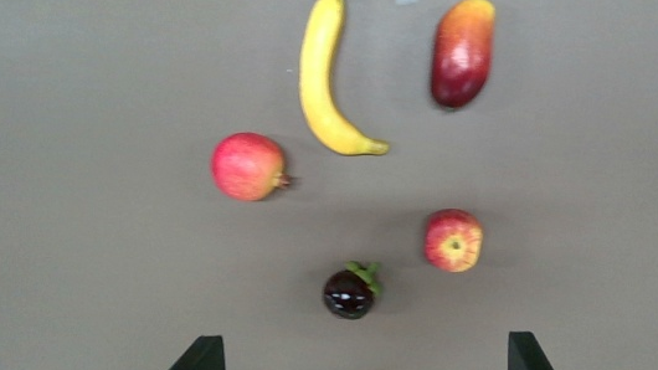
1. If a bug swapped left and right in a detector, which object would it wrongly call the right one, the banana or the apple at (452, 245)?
the banana
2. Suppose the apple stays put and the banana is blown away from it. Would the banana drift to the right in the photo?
no
